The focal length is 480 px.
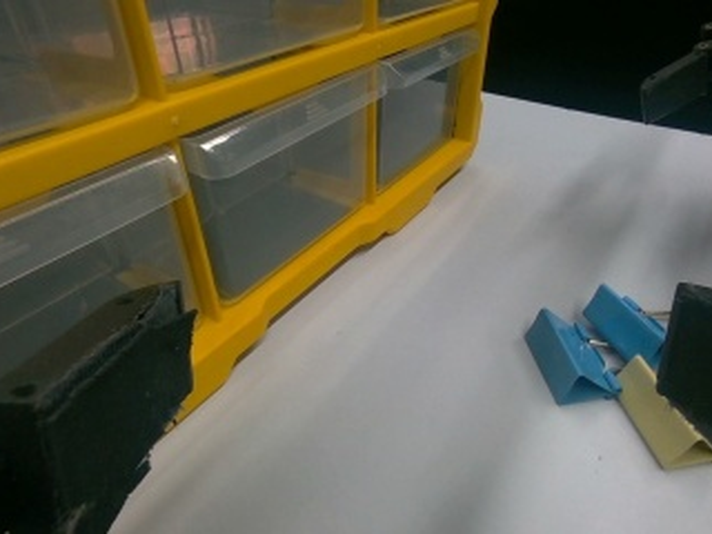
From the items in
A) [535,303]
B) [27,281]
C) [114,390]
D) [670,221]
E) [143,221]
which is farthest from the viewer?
[670,221]

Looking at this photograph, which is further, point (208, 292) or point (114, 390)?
point (208, 292)

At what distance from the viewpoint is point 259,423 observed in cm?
20.2

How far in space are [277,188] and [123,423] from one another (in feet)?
0.520

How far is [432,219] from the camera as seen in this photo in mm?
324

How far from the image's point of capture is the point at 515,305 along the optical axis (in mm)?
256

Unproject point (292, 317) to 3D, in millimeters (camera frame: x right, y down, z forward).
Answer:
(-32, 26, 251)

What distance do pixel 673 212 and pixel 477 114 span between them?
15.7 centimetres

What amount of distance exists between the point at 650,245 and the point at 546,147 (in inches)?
5.88

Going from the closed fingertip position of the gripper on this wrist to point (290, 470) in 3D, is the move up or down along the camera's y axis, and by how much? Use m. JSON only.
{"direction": "down", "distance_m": 0.070}

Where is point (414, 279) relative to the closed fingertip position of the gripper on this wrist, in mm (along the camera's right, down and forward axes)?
(18, -1, 161)

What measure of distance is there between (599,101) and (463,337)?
0.388 m

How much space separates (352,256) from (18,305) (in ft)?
0.579

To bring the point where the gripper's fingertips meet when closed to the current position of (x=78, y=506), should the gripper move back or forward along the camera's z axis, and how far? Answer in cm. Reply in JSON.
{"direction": "back", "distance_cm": 4.9}

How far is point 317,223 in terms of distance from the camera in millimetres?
256

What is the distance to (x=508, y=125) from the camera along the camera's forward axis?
0.454m

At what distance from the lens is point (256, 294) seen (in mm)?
228

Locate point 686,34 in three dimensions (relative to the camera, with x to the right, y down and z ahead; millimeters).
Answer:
(305, -215, 427)

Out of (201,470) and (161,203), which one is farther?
(201,470)

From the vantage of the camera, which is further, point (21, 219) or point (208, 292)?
point (208, 292)

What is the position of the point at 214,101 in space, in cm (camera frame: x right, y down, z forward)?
(-4.8, -5.7, 16.8)

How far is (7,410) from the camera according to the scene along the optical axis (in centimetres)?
5.7

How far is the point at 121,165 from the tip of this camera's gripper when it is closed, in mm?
101

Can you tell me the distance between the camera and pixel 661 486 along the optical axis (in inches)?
6.92

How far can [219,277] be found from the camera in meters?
0.210

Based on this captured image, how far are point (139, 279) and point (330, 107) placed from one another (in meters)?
0.105

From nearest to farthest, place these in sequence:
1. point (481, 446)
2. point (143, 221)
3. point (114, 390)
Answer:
point (114, 390) → point (143, 221) → point (481, 446)
